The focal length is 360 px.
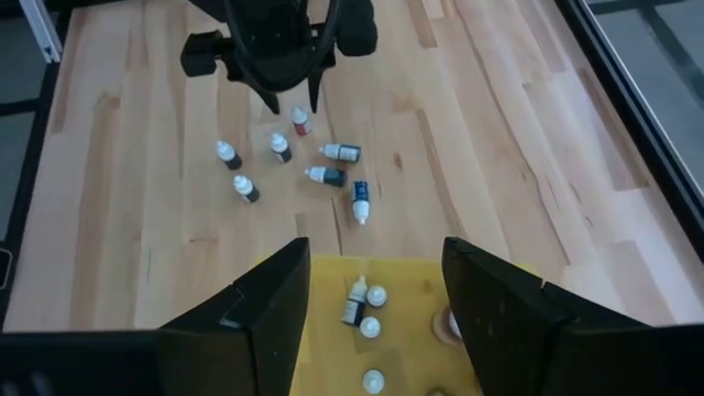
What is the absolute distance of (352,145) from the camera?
1.432ft

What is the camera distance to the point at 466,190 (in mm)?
405

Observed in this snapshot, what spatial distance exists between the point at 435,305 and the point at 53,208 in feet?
1.492

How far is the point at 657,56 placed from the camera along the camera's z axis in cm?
150.4

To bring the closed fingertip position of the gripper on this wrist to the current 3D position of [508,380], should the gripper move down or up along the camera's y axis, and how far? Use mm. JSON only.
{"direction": "down", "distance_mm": 21}

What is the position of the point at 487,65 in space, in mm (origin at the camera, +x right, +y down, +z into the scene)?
(183, -173, 473)

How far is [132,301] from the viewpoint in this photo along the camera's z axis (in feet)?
1.234

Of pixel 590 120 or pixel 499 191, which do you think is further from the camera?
pixel 590 120

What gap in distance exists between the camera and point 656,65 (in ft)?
4.887

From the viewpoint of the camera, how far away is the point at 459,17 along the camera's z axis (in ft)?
1.673

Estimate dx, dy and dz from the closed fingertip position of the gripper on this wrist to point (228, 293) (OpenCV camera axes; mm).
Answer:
(-34, 1, -39)

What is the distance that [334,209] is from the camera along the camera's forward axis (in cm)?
40.6

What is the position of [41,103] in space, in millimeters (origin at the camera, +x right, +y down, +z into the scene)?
(-426, -127, 490)

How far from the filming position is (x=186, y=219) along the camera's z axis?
1.348 ft

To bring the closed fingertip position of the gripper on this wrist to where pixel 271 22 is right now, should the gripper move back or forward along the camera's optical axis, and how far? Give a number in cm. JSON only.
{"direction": "forward", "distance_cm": 16.9}

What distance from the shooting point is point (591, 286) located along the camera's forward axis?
1.169ft

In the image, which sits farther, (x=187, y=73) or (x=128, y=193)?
(x=128, y=193)

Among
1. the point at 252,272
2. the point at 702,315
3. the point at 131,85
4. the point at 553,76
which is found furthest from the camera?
the point at 131,85

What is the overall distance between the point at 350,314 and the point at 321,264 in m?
0.064

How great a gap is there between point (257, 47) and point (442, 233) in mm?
257

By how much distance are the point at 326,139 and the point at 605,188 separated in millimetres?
324

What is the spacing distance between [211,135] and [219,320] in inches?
17.08

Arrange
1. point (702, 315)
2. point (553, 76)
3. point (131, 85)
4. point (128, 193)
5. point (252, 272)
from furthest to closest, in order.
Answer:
point (131, 85) → point (553, 76) → point (128, 193) → point (702, 315) → point (252, 272)

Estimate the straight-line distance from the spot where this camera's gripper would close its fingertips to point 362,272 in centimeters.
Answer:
27.4

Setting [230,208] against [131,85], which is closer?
[230,208]

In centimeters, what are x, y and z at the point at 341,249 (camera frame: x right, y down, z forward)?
(-0.9, 5.8, 38.7)

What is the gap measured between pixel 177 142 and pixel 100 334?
0.467 m
